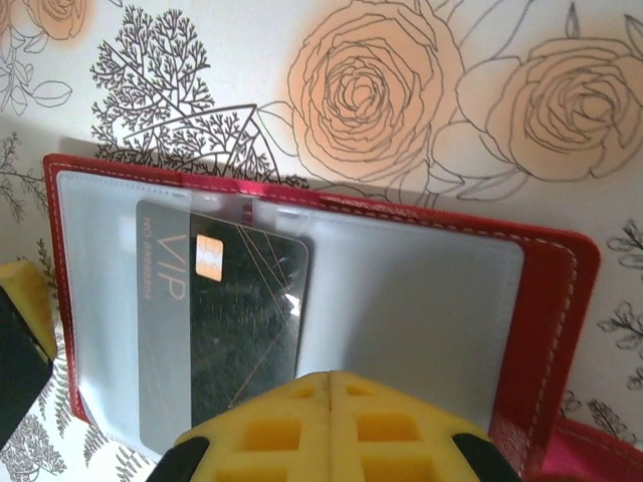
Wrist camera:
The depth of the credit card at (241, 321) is 11.0 centimeters.
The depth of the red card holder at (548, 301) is 7.9 centimeters.
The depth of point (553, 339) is 8.0 centimeters.
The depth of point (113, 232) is 12.5 centimeters.
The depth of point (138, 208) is 11.9 centimeters.
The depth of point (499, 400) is 8.6 centimeters.
